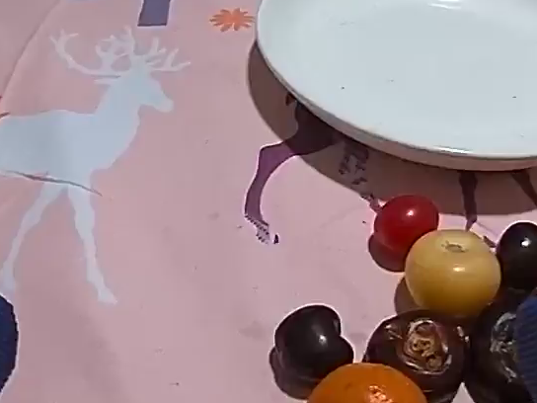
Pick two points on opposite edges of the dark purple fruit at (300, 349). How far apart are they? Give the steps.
Physical span: about 2.8 cm
Endpoints: (277, 361), (340, 330)
Apparent span = sqrt((340 - 277)^2 + (361 - 330)^2) = 70 px
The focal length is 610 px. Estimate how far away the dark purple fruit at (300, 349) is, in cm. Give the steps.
Distance from the camera = focal length * physical span / apparent span = 610 * 2.8 / 70 = 24.4 cm
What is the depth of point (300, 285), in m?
0.275
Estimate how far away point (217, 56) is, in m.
0.420
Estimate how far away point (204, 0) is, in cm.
48.5
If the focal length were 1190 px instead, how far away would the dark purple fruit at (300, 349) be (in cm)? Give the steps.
Distance from the camera = focal length * physical span / apparent span = 1190 * 2.8 / 70 = 47.6 cm
